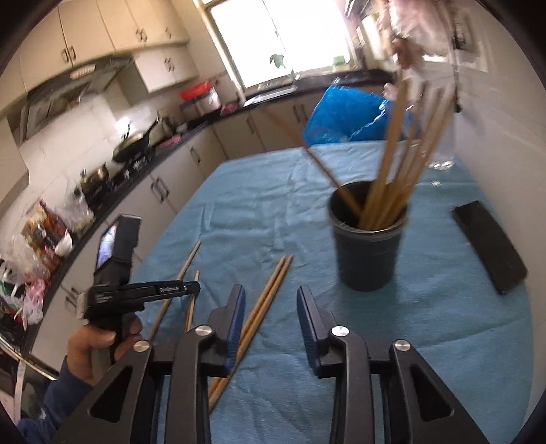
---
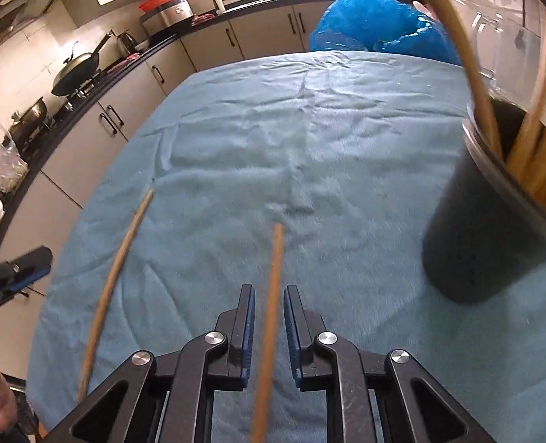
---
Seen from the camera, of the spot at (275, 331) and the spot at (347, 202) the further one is the spot at (347, 202).
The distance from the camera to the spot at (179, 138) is 286 mm.
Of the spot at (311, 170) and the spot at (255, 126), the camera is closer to the spot at (311, 170).
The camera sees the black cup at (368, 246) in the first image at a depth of 165 mm.
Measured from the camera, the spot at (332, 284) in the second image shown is 143 mm away.
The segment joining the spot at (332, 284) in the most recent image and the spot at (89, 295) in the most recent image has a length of 233 mm.
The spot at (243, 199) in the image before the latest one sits 453 mm from the camera.
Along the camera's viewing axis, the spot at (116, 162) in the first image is 1092 mm out.
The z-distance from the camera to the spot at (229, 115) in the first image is 1416 mm.
